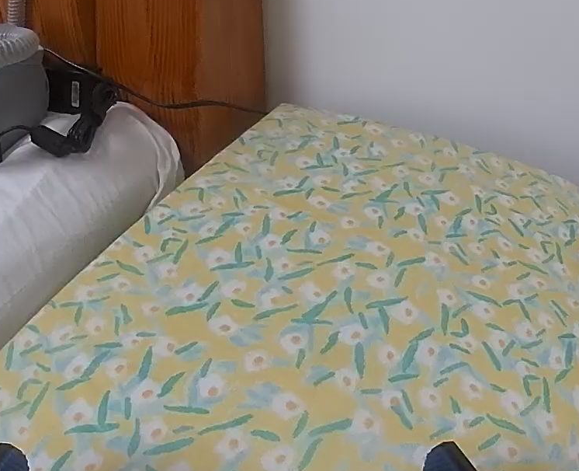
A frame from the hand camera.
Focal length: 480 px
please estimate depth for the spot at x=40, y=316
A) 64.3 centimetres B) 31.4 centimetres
B) 31.4 centimetres
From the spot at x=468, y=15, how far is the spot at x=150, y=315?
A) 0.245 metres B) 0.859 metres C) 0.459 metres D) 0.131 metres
C) 0.459 metres
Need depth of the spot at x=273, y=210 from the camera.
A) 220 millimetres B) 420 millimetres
B) 420 millimetres
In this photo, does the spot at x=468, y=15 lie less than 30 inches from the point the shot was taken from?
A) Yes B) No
A) Yes
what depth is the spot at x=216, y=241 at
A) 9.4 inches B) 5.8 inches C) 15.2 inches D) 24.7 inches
C) 15.2 inches
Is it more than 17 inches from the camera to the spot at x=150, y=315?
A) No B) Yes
A) No
